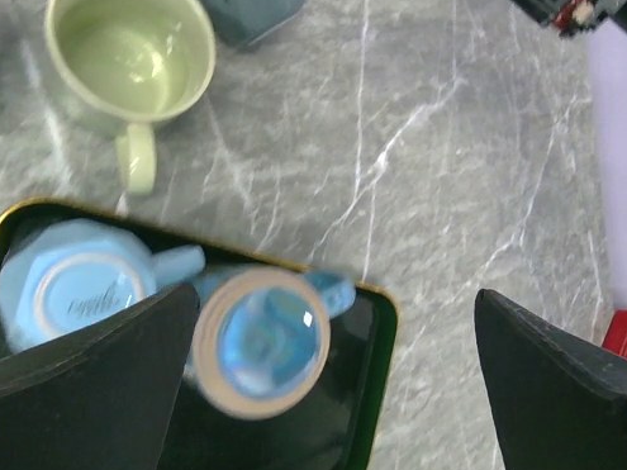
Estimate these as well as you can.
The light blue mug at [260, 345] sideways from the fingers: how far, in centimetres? left: 4.7cm
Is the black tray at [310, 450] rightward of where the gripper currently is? no
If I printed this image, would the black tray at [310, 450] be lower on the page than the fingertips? yes
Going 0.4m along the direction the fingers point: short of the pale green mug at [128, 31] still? no
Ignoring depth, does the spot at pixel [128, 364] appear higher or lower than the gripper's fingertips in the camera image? lower
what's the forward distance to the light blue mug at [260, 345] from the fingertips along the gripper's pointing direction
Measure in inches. 1.9in
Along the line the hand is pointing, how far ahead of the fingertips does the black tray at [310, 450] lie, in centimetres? 4.7cm
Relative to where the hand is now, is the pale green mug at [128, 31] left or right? left
